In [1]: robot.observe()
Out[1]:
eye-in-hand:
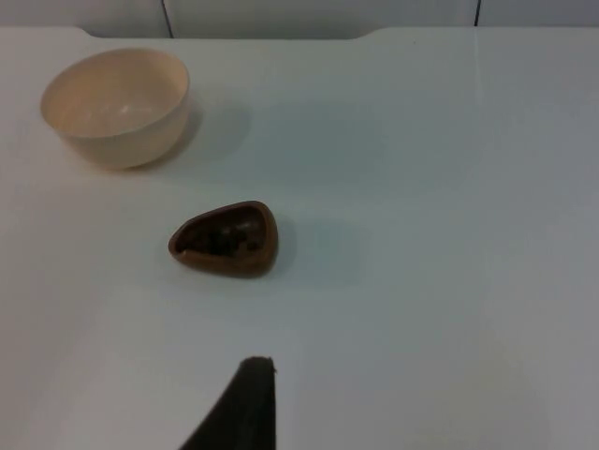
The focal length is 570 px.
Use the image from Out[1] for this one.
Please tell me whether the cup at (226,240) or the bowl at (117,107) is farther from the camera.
the bowl
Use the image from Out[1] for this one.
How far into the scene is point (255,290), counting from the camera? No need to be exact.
approximately 48 centimeters
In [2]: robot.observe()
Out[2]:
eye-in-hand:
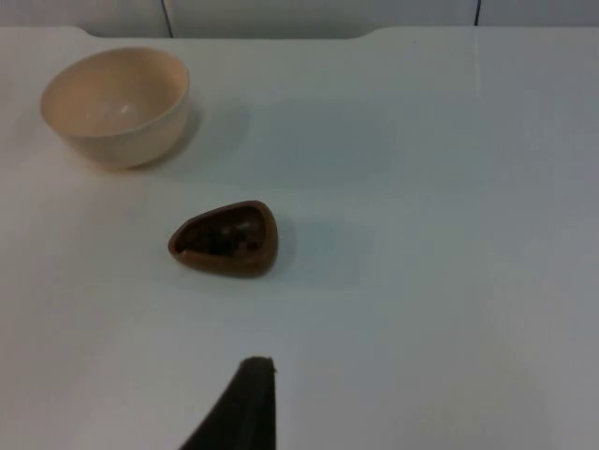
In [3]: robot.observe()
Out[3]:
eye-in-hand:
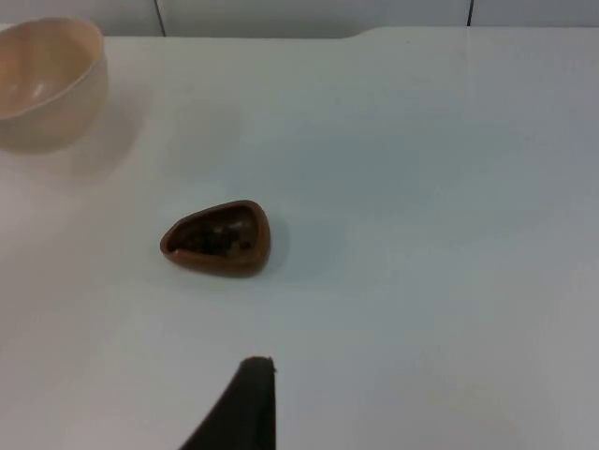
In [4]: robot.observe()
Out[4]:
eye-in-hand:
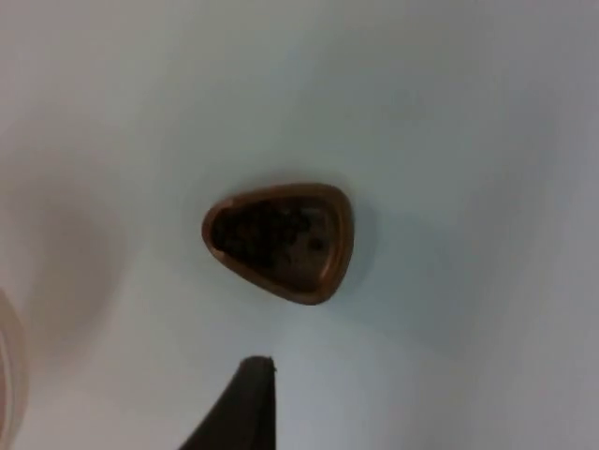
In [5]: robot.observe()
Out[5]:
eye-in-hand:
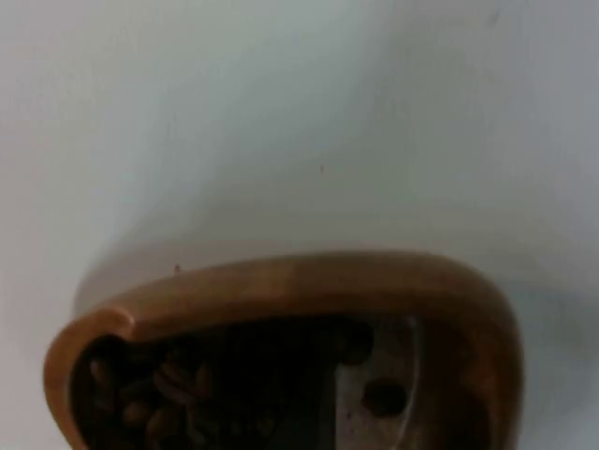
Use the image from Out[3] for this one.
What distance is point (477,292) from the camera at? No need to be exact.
approximately 46 centimeters
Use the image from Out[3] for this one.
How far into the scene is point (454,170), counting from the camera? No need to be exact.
approximately 55 centimeters
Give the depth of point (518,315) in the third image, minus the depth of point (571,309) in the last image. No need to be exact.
31 centimeters
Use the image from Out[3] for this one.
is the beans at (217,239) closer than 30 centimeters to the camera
nope
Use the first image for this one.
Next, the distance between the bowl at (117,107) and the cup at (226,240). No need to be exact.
approximately 24 centimeters
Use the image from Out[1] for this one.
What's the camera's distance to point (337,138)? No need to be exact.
approximately 59 centimeters
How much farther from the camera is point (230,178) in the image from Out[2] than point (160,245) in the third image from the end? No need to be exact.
8 centimeters
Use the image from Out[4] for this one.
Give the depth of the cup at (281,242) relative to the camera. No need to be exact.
approximately 36 centimeters
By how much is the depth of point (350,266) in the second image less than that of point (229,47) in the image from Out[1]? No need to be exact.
24 centimeters
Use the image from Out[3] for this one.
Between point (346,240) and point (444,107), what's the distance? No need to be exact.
approximately 21 centimeters
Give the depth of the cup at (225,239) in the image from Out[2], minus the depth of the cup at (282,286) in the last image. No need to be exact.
39 centimeters
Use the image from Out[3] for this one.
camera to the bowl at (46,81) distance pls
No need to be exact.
approximately 57 centimeters
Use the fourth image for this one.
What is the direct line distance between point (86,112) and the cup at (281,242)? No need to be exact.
approximately 16 centimeters
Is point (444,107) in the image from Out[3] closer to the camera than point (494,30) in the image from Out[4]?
nope
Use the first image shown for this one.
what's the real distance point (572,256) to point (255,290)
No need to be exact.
approximately 26 centimeters
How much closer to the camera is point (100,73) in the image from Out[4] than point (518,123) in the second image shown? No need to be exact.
20 centimeters
